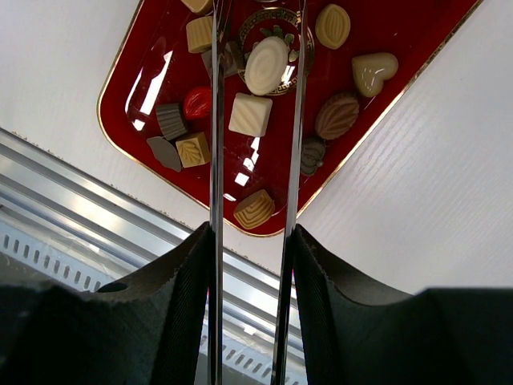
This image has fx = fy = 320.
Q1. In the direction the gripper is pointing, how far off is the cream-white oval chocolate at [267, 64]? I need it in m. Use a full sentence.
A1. The gripper's remaining advance to be level with the cream-white oval chocolate at [267, 64] is 0.112m.

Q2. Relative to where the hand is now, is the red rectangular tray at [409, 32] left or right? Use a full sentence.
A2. The red rectangular tray at [409, 32] is positioned to the gripper's right.

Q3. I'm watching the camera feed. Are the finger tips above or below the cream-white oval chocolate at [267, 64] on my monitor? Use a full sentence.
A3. The finger tips appear below the cream-white oval chocolate at [267, 64] in the shot.

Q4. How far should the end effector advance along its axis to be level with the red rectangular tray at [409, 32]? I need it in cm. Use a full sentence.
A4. The fingertips would come level with the red rectangular tray at [409, 32] after a forward move of 12.1cm.

